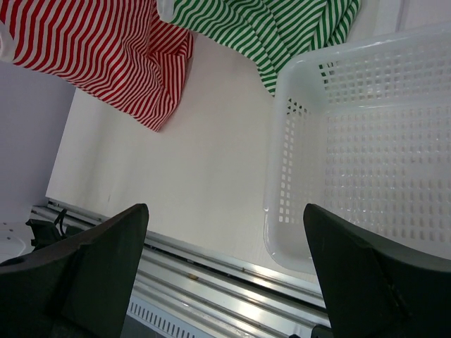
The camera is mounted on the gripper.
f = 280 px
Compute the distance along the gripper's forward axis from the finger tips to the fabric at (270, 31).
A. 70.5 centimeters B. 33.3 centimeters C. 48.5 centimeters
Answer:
B
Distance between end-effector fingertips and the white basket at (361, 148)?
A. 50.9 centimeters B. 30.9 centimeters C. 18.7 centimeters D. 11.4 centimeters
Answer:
B
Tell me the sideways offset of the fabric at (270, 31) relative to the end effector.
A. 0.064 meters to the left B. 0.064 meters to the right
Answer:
B
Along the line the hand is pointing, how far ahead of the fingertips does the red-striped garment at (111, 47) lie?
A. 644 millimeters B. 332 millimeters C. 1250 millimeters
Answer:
B
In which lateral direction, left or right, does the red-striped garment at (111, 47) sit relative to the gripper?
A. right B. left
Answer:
B
